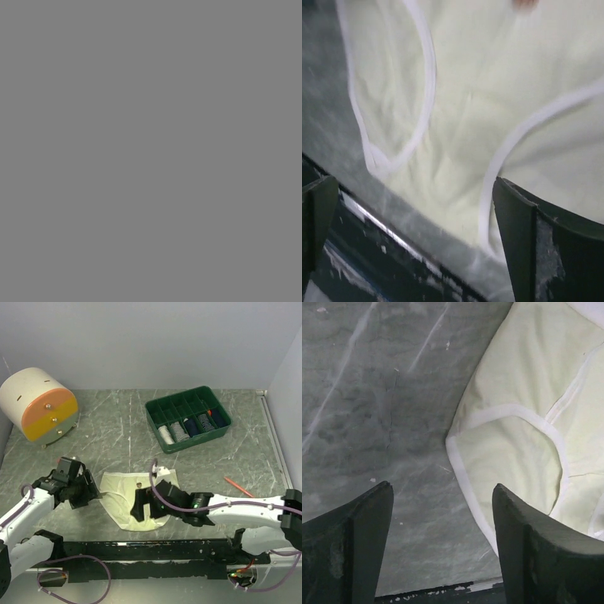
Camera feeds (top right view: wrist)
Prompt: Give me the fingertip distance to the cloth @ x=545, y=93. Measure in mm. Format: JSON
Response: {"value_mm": 101}

